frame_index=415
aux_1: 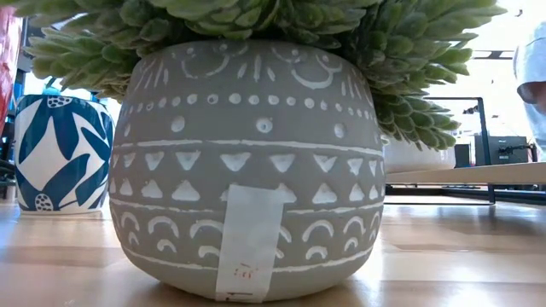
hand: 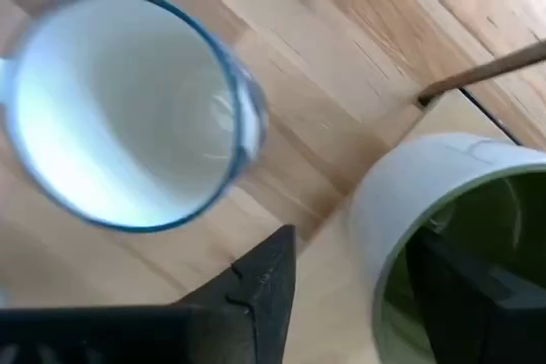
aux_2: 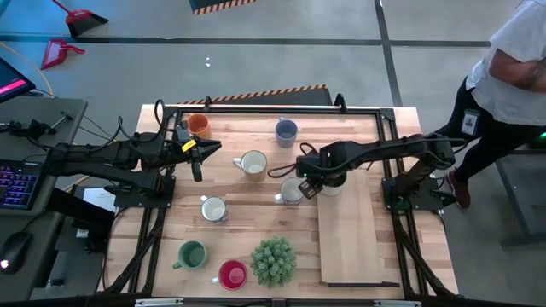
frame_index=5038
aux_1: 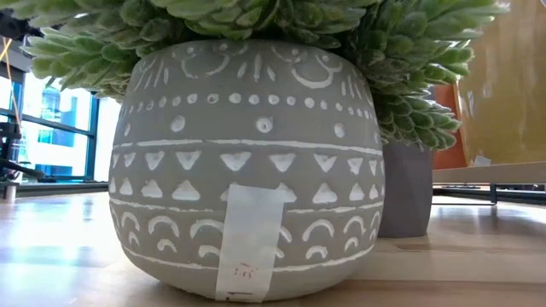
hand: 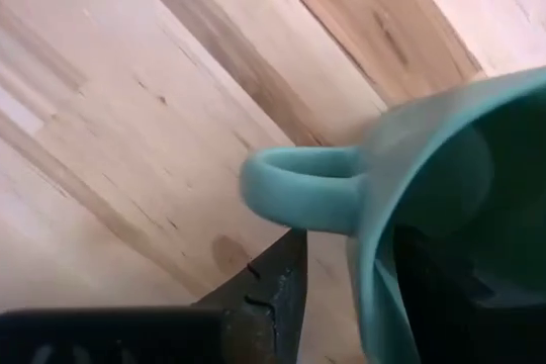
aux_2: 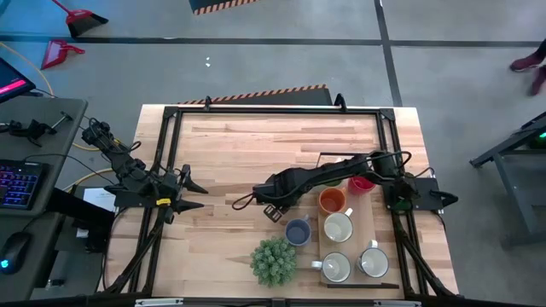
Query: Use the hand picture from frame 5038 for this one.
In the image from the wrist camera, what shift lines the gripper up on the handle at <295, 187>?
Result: 17mm left and 25mm up.
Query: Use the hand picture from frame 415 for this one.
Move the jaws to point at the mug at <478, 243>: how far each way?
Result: 69mm right and 32mm down.
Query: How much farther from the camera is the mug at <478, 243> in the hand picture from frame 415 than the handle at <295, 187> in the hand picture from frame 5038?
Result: 84mm.
